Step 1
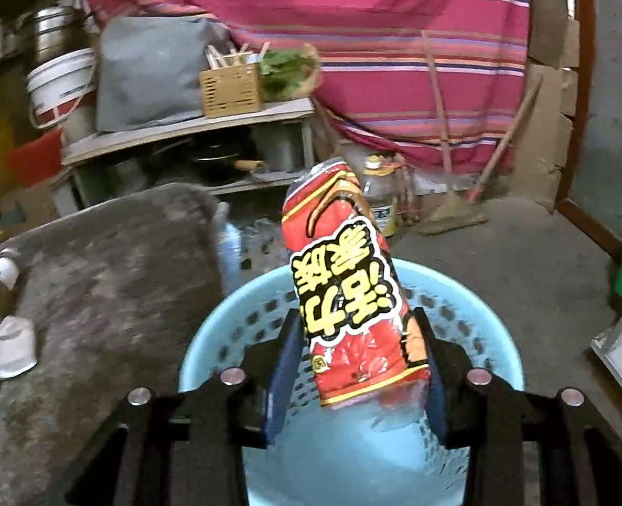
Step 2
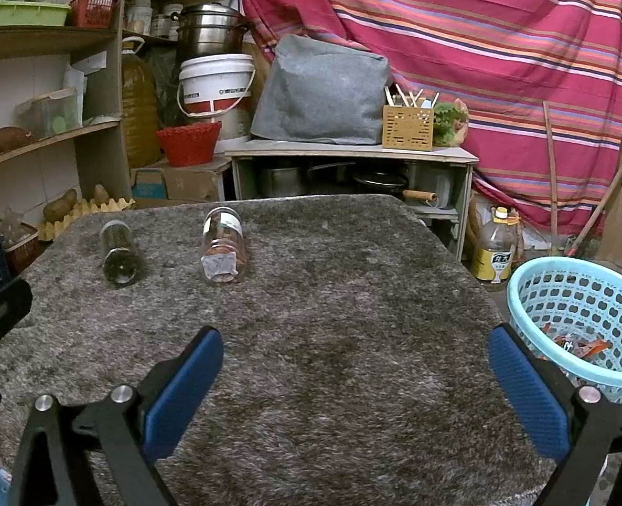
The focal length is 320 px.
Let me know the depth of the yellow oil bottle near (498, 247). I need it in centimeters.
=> The yellow oil bottle near (498, 247) sits about 110.2 cm away.
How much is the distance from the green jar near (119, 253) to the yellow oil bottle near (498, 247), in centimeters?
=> Somewhere around 121.6 cm.
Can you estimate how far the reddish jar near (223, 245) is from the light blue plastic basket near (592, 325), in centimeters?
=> Approximately 55.2 cm.
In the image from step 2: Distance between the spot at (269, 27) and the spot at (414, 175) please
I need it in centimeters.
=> I'd say 87.0 cm.
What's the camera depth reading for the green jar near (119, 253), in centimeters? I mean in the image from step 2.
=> 37.3 cm from the camera.
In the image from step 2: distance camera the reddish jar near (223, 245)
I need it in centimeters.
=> That's 38.7 cm.
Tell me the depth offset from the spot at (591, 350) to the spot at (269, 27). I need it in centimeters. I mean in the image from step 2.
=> It's 78.5 cm farther away.
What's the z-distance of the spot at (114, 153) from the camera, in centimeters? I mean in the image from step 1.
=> About 85.6 cm.
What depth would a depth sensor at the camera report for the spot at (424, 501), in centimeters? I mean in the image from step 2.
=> Somewhere near 14.5 cm.
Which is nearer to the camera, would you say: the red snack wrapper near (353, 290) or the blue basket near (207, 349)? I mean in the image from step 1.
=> That's the red snack wrapper.
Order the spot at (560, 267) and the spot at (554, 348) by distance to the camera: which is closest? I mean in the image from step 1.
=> The spot at (554, 348) is closest.
